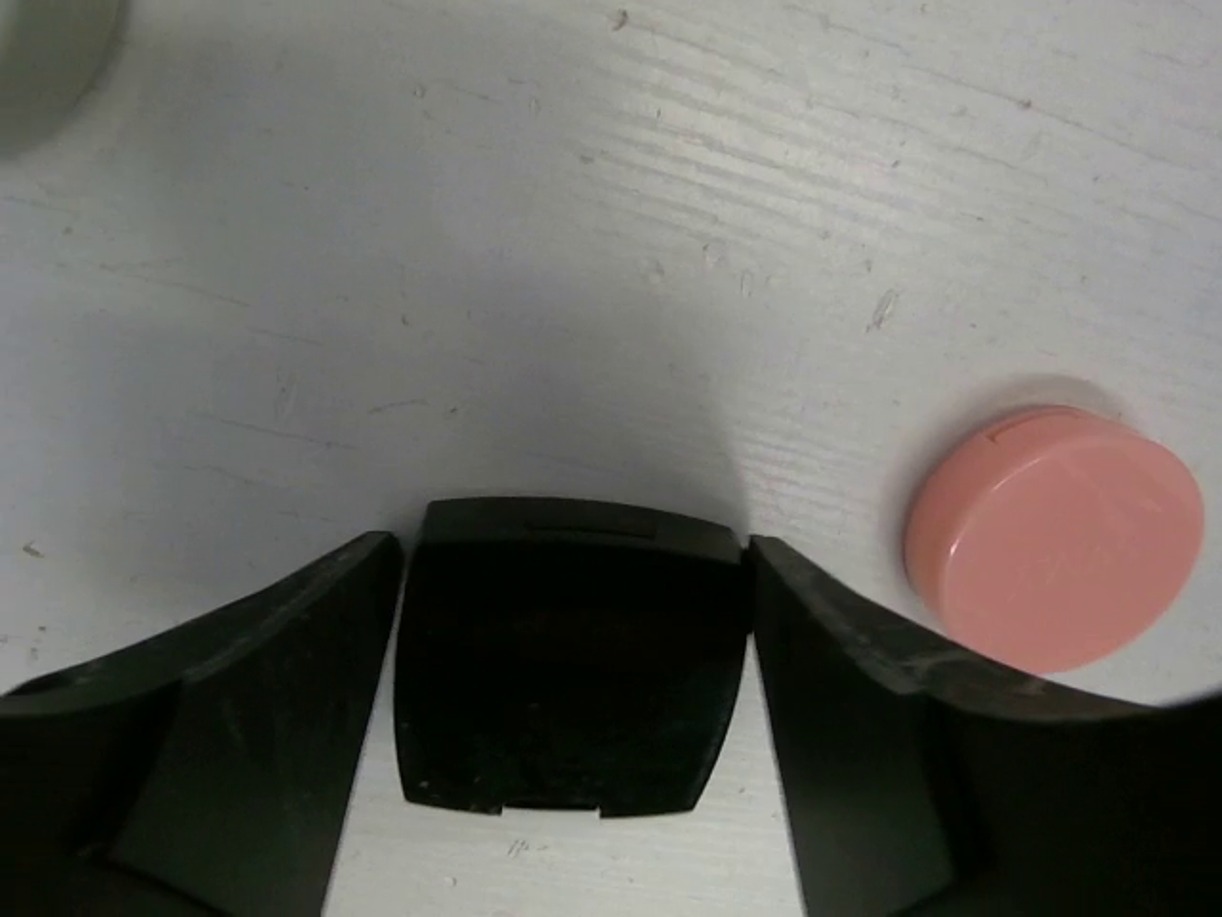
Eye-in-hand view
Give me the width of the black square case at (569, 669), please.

Something like 2.5 in.

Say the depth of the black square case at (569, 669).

5.3 in from the camera.

